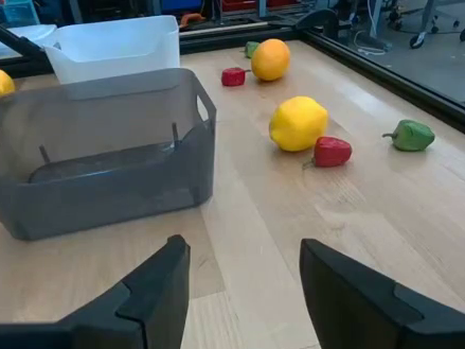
With a horizontal ruler's zero at the left edge of the photo, which has the larger reading, the green pepper near <412, 136> or the yellow lemon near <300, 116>? The green pepper
To grab the green pepper near <412, 136>, should the gripper move toward the left or right side of the image? Right
Is the statement 'the yellow lemon is to the right of the gripper, as the camera sees it' true or false? True
